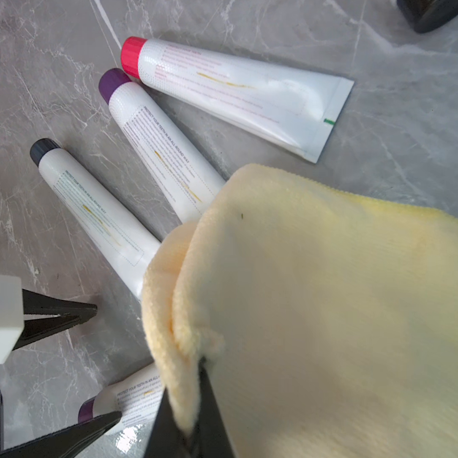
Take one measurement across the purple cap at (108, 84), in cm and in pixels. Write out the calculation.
Actual span ≈ 2.5 cm
Opposite edges: (100, 93), (123, 71)
Apparent span = √((123 − 100)² + (93 − 71)²) = 32 px
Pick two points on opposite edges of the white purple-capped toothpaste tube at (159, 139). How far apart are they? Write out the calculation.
Actual span ≈ 3.6 cm
Opposite edges: (138, 154), (177, 128)
Apparent span = √((177 − 138)² + (154 − 128)²) = 47 px
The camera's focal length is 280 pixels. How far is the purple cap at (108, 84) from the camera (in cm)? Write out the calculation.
Distance from the camera = focal length × actual span ÷ apparent span = 280 × 2.5 ÷ 32 = 21.9 cm
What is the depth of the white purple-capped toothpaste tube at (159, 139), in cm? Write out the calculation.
Distance from the camera = focal length × actual span ÷ apparent span = 280 × 3.6 ÷ 47 = 21.4 cm
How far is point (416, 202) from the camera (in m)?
0.16
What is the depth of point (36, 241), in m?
0.31
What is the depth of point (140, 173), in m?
0.25
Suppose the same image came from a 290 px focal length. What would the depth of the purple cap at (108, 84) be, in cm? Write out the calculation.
Distance from the camera = focal length × actual span ÷ apparent span = 290 × 2.5 ÷ 32 = 22.7 cm
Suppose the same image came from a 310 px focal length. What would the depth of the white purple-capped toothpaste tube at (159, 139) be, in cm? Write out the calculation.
Distance from the camera = focal length × actual span ÷ apparent span = 310 × 3.6 ÷ 47 = 23.7 cm
